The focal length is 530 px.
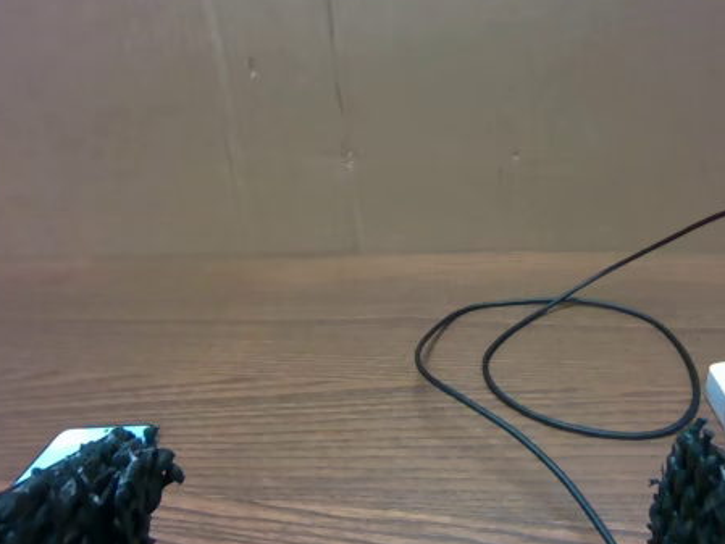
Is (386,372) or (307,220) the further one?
(307,220)

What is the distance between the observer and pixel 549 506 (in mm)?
294

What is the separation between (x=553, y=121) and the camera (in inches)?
21.49

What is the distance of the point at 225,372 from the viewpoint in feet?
1.528

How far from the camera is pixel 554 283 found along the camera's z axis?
533 millimetres

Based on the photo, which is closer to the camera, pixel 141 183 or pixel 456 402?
pixel 456 402

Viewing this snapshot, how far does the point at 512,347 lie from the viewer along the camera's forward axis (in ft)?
1.448

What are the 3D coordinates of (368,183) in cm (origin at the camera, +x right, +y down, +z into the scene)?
(0.9, -10.6, 62.6)

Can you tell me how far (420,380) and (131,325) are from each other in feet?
1.054

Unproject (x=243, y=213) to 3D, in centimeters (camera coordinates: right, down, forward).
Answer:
(-15.0, -7.4, 68.5)

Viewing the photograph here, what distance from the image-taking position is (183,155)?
2.203 ft

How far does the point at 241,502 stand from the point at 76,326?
1.138 feet

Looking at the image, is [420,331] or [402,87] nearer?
[420,331]

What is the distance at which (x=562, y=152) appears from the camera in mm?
556

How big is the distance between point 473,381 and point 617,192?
0.995 ft

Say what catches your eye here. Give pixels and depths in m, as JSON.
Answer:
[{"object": "brown wall", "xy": [388, 108], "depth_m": 0.585}]

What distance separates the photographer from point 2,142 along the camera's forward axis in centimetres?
72.7

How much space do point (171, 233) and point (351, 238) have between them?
0.809 ft
